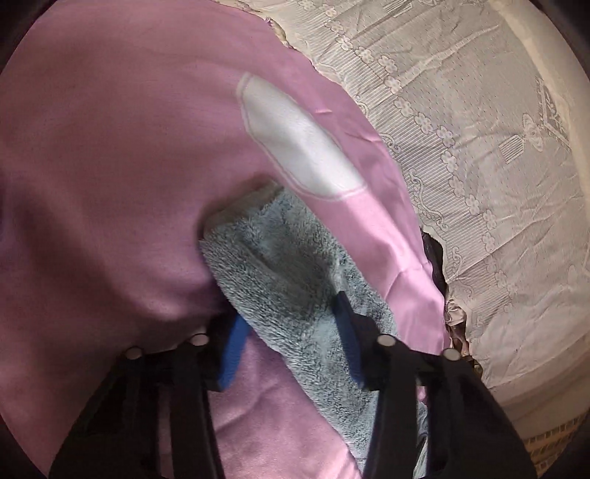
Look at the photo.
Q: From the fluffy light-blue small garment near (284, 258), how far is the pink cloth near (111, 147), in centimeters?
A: Estimated: 11.3 centimeters.
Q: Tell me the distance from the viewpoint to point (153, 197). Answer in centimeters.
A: It's 9.0 centimeters away.
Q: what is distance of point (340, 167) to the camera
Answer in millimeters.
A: 214 millimeters from the camera.
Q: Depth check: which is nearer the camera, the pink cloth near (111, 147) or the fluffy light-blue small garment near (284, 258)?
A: The nearer one is the pink cloth.
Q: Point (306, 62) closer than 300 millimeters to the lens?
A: No
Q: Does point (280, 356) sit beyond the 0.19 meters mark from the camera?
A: No
